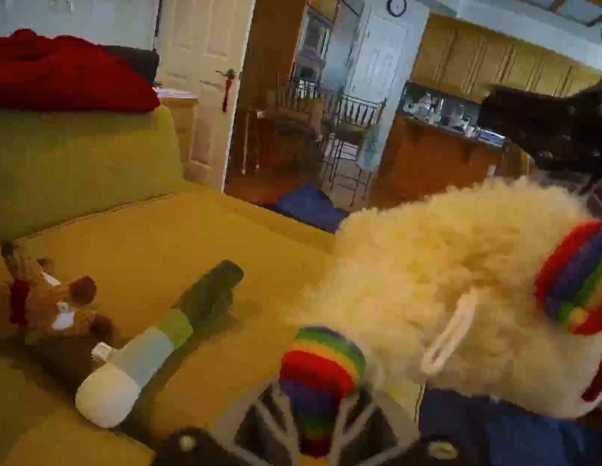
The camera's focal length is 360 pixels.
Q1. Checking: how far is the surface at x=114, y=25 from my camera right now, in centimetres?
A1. approx. 226.5cm

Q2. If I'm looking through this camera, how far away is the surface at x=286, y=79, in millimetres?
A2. approx. 3549mm

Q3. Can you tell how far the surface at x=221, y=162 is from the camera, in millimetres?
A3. approx. 2760mm

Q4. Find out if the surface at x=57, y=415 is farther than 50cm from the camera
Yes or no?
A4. no

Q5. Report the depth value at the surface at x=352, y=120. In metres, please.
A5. approx. 3.500m

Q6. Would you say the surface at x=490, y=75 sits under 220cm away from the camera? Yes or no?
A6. no

